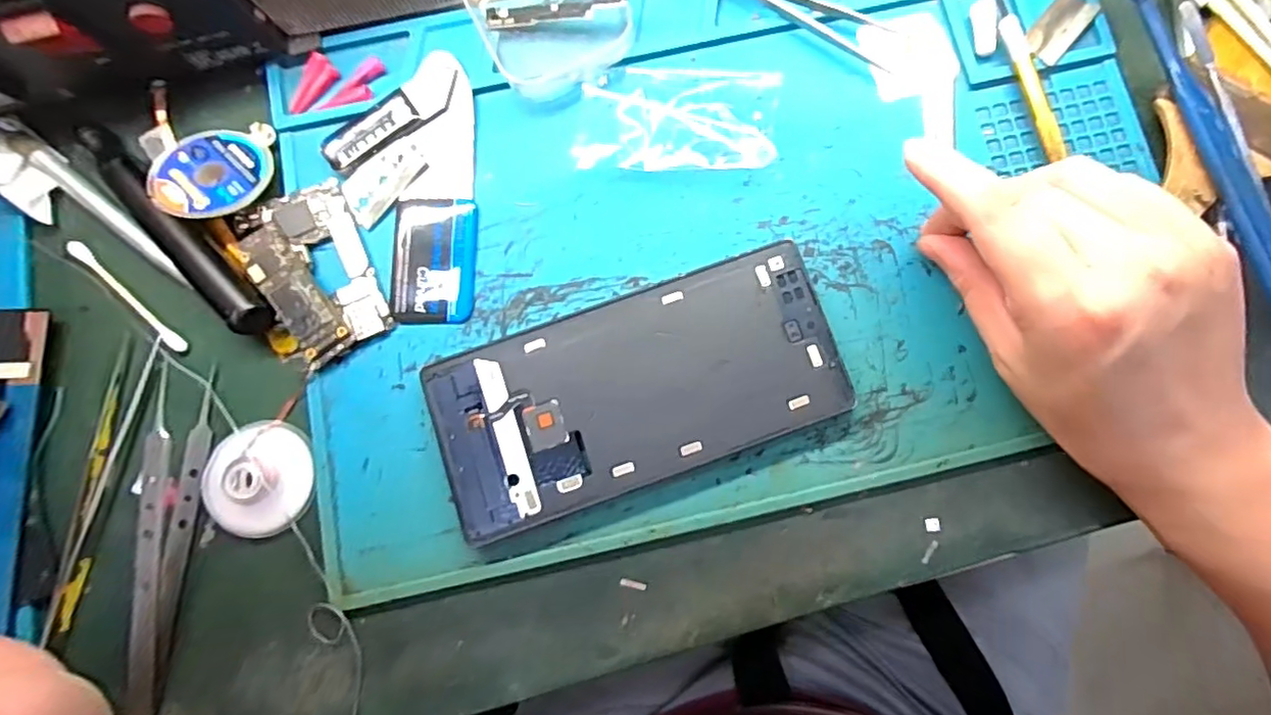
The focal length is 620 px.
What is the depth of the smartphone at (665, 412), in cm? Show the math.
Edge pixels: (441, 460), (827, 322)
True size parallel to the image plane: about 16.8 cm
Size in pixels = sqrt((827 - 441)^2 + (460 - 322)^2) = 410 px
Distance from the camera = focal length * true size / size in pixels = 620 * 16.8 / 410 = 25.4 cm
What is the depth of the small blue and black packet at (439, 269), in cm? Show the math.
Edge pixels: (437, 200), (431, 323)
True size parallel to the image plane: about 5.3 cm
Size in pixels = sqrt((437 - 431)^2 + (323 - 200)^2) = 123 px
Distance from the camera = focal length * true size / size in pixels = 620 * 5.3 / 123 = 26.7 cm
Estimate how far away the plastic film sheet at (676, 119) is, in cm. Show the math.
Edge pixels: (579, 116), (772, 123)
True size parallel to the image plane: about 8.5 cm
Size in pixels = sqrt((772 - 579)^2 + (123 - 116)^2) = 193 px
Distance from the camera = focal length * true size / size in pixels = 620 * 8.5 / 193 = 27.3 cm
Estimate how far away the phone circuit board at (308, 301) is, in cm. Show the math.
Edge pixels: (274, 199), (350, 351)
True size parallel to the image plane: about 7.2 cm
Size in pixels = sqrt((350 - 274)^2 + (351 - 199)^2) = 170 px
Distance from the camera = focal length * true size / size in pixels = 620 * 7.2 / 170 = 26.3 cm
